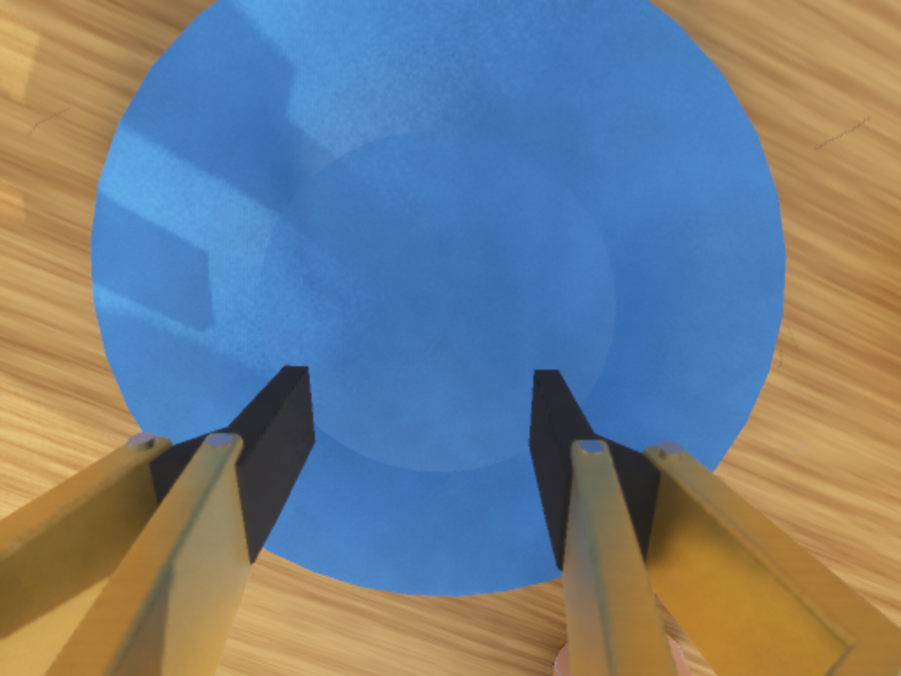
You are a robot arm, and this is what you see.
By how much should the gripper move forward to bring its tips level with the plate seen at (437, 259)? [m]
Approximately 0.028 metres
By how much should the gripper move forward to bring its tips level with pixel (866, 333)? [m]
Approximately 0.031 metres
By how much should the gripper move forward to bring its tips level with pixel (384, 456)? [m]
Approximately 0.028 metres
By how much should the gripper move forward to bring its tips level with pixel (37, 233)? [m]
Approximately 0.033 metres
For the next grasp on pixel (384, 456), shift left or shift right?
Left
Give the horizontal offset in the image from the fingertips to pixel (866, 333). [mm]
139 millimetres right
